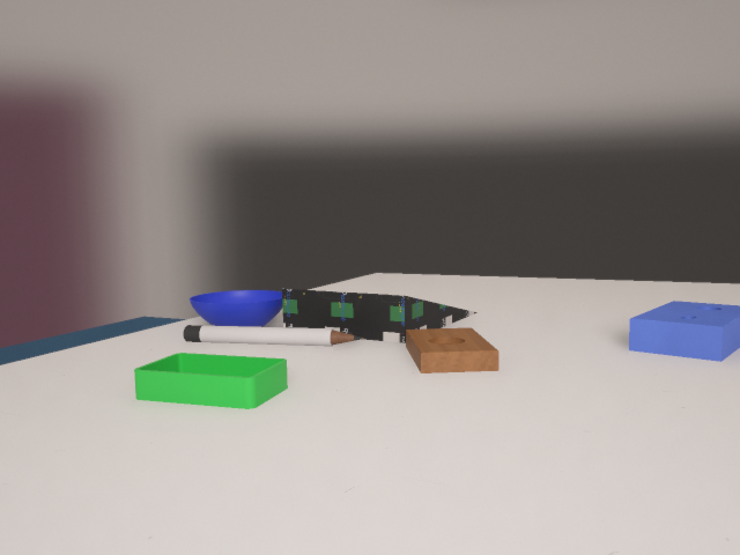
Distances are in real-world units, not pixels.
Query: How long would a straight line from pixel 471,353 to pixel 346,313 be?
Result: about 6 inches
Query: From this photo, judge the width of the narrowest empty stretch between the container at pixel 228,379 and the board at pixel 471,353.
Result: about 3 inches
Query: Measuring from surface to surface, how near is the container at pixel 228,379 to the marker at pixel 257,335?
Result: about 4 inches
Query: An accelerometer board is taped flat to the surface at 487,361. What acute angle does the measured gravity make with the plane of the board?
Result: about 0 degrees
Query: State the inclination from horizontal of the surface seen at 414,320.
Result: about 90 degrees
